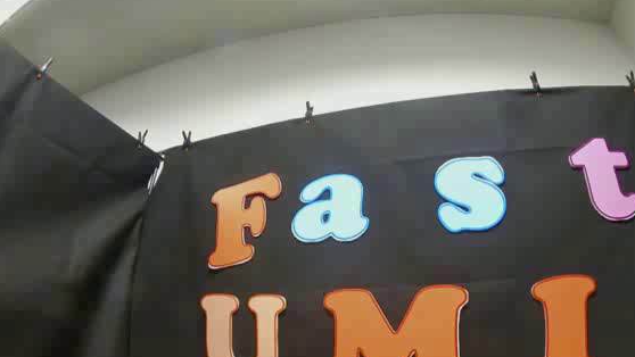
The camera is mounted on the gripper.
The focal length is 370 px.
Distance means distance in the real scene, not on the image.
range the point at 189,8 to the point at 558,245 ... 310 centimeters
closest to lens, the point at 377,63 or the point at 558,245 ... the point at 558,245
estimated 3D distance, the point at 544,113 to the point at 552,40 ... 164 centimeters
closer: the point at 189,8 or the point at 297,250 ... the point at 297,250
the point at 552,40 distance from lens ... 207 centimeters
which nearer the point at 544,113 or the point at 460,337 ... the point at 460,337
